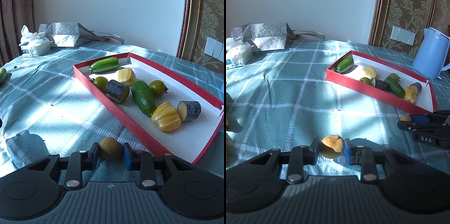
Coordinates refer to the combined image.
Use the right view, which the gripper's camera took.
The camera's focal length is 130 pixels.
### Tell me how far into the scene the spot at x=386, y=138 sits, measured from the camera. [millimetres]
about 237 mm

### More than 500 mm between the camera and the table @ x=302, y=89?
no

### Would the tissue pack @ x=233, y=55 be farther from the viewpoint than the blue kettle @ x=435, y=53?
no

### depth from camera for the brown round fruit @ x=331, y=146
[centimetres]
about 13.7 cm

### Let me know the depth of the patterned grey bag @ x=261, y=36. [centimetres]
about 40.1 cm

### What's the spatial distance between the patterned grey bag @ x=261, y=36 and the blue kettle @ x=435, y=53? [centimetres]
about 76.2 cm

